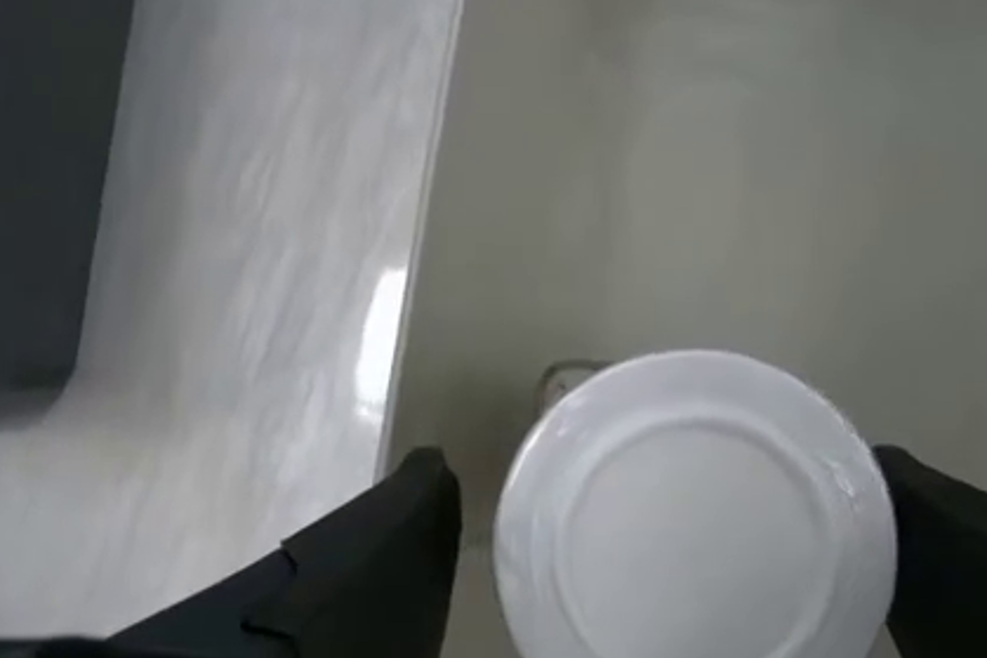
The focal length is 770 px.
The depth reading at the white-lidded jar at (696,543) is 7.9 centimetres.
